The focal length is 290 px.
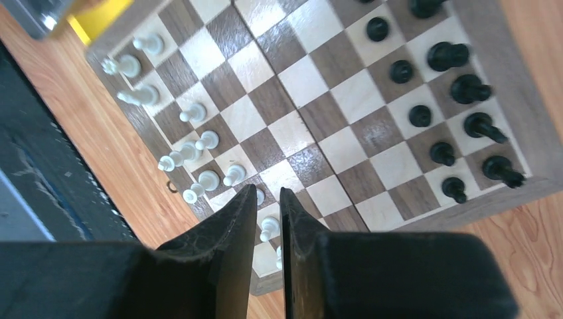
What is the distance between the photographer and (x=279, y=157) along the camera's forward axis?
0.241 meters

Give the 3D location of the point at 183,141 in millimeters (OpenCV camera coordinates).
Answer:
(-86, -15, 258)

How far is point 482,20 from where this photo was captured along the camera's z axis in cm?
17.9

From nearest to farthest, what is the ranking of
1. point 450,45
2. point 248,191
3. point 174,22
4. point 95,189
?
point 248,191, point 450,45, point 174,22, point 95,189

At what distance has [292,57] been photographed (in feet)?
0.699

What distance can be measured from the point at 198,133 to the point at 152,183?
0.340 feet

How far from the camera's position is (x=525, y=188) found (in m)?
0.204

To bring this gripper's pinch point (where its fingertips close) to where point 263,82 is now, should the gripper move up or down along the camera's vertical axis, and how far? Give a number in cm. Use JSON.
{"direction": "up", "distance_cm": 7.7}

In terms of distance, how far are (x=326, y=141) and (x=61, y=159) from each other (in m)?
0.316

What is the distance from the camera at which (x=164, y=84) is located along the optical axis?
0.245 meters

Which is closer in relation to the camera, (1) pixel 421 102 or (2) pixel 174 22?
(1) pixel 421 102

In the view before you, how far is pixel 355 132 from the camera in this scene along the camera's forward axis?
0.219 m

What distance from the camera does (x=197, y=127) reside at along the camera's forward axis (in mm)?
251

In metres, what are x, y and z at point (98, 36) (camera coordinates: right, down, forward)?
(-0.157, -0.105, 0.246)

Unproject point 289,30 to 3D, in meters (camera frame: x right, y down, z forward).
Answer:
(0.008, -0.093, 0.207)

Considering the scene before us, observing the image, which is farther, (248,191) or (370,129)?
(370,129)

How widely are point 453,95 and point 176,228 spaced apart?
0.298 m

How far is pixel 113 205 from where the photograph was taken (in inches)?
13.37

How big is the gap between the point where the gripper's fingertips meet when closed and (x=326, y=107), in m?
0.099

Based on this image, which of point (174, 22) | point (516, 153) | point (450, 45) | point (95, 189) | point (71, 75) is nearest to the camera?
point (450, 45)

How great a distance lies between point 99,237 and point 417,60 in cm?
40.3

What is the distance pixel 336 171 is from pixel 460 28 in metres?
0.128

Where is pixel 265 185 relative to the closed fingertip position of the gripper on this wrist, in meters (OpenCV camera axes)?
(-0.005, 0.007, 0.103)

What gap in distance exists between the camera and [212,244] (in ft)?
0.239

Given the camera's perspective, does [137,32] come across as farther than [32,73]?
No

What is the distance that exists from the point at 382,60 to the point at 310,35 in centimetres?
5.4

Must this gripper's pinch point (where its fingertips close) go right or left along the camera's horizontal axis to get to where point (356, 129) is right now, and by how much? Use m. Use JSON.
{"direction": "right", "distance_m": 0.065}
